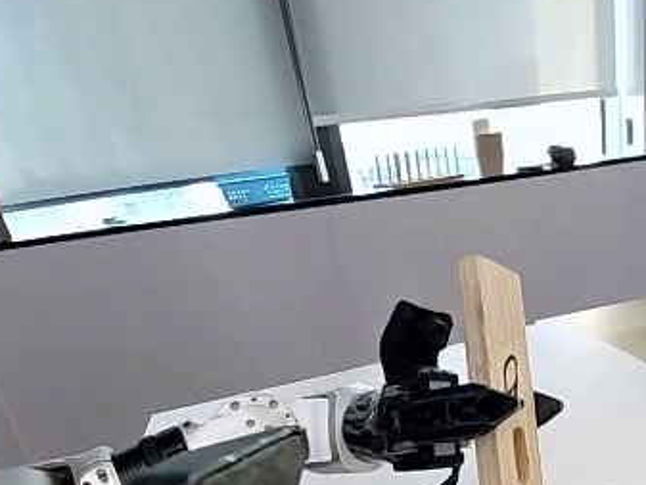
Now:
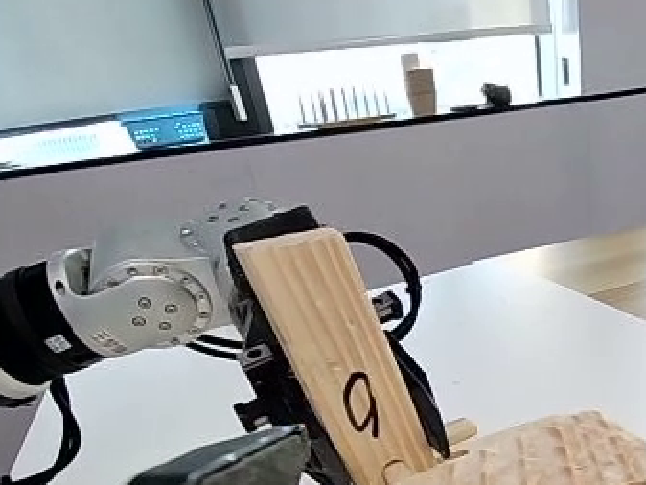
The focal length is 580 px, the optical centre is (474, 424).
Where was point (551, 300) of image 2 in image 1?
[609, 364]
